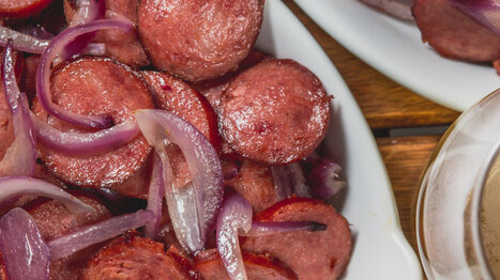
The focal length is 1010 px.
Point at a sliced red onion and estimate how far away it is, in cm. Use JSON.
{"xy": [201, 170], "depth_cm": 30.0}
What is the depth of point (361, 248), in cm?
32.1
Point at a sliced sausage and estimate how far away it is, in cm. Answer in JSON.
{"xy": [461, 26], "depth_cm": 32.3}
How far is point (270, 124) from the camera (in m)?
0.305
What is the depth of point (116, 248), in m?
0.297
